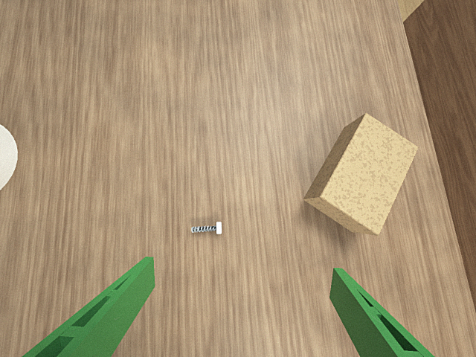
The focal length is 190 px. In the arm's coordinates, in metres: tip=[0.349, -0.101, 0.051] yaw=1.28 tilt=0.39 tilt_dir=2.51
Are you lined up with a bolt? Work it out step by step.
Bolt: at (208, 228)
Going straight down, the gripper lands at: (229, 246)
Offset right in the image: about -0.023 m
Offset up in the image: about 0.016 m
Image right, in the arm's axes = (cos(yaw), sin(yaw)) = (cos(1.28), sin(1.28)) = (0.287, 0.958)
Image up, in the arm's axes = (-sin(yaw), cos(yaw)) = (-0.958, 0.287)
Move = offset right * image right + offset up * image up = -0.023 * (0.287, 0.958) + 0.016 * (-0.958, 0.287) = (-0.022, -0.017) m
Target = tip + move = (0.349, -0.101) + (-0.022, -0.017) = (0.327, -0.118) m
Distance to move = sqrt((-0.022)^2 + (-0.017)^2) = 0.028 m
Lined up (within 0.02 m)? 0.028 >= 0.02, so no
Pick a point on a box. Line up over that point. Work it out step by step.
Box: at (362, 175)
Going straight down, the gripper lands at: (229, 246)
Offset right in the image: about 0.121 m
Offset up in the image: about 0.074 m
Image right, in the arm's axes = (cos(yaw), sin(yaw)) = (cos(1.28), sin(1.28)) = (0.287, 0.958)
Image up, in the arm's axes = (-sin(yaw), cos(yaw)) = (-0.958, 0.287)
Move = offset right * image right + offset up * image up = 0.121 * (0.287, 0.958) + 0.074 * (-0.958, 0.287) = (-0.036, 0.137) m
Target = tip + move = (0.349, -0.101) + (-0.036, 0.137) = (0.313, 0.036) m
Distance to move = sqrt((-0.036)^2 + 0.137^2) = 0.142 m
Already lined up (within 0.02 m)? 0.142 >= 0.02, so no
